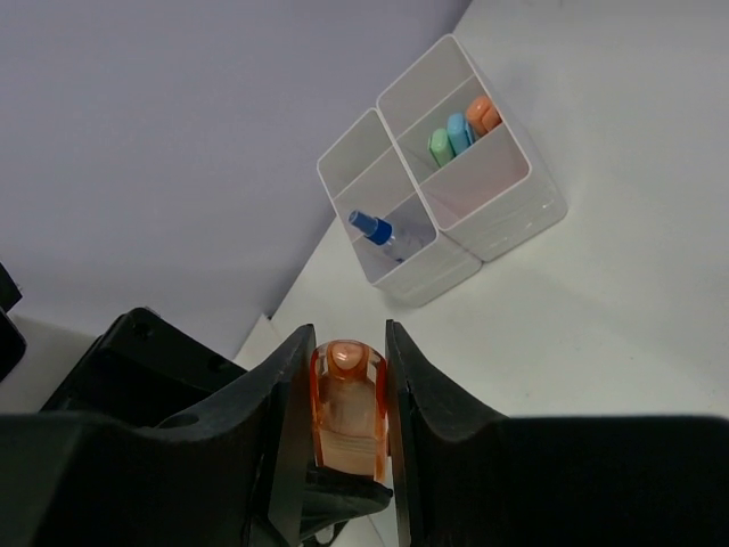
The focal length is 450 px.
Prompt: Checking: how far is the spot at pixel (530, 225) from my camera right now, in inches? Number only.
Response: 15.7

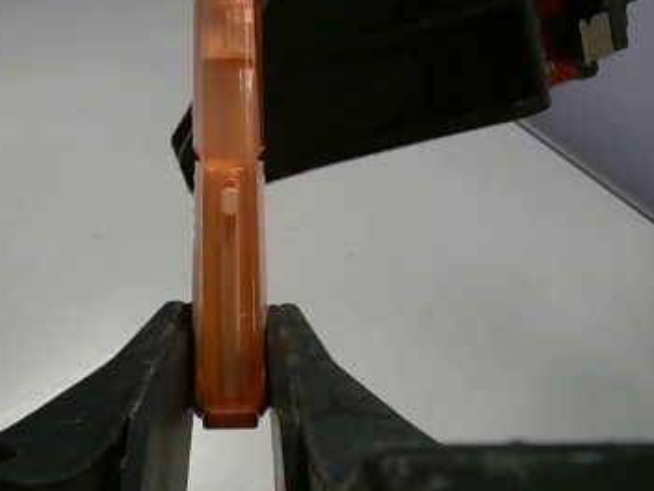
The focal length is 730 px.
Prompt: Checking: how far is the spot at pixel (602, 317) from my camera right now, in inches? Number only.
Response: 22.6

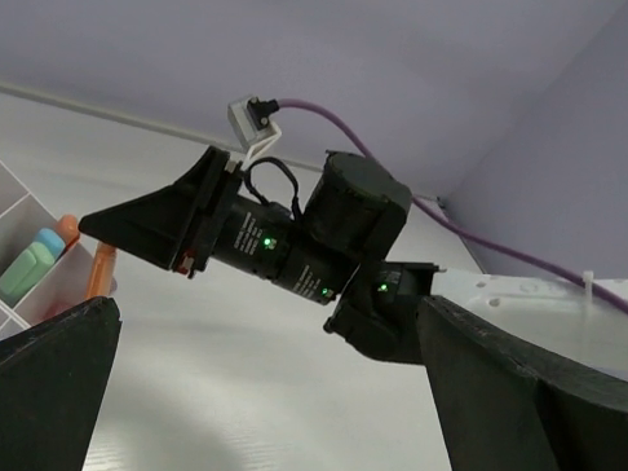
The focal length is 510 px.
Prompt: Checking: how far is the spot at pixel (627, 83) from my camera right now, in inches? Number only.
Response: 35.4

